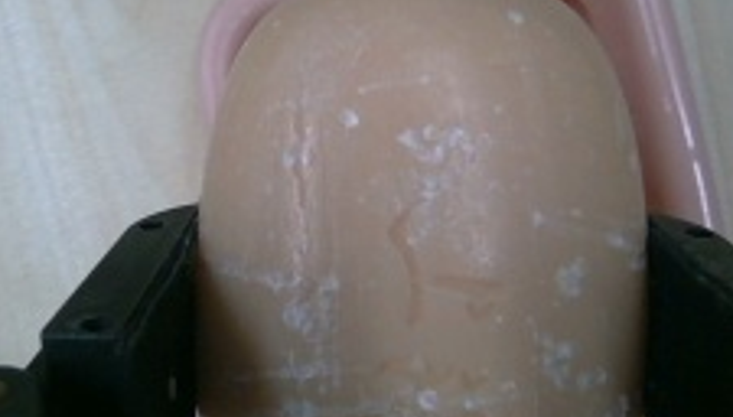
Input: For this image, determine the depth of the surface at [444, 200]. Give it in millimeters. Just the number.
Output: 72
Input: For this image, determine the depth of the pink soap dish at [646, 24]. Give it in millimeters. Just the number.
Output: 126
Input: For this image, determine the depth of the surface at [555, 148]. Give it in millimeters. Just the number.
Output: 76
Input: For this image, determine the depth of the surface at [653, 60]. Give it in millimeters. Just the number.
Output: 126
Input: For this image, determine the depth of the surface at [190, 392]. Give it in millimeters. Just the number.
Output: 83
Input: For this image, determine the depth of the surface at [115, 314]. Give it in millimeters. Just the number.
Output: 68
